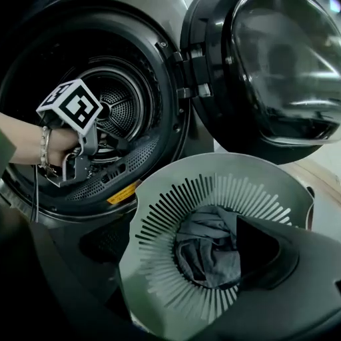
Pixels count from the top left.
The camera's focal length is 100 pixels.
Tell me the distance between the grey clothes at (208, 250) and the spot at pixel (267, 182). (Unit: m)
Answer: 0.228m or so.
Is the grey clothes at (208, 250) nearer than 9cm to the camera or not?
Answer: Nope
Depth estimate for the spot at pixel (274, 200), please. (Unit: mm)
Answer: The depth is 150mm.
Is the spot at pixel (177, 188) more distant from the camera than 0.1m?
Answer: Yep
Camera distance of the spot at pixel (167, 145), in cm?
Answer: It's 23.7cm away.
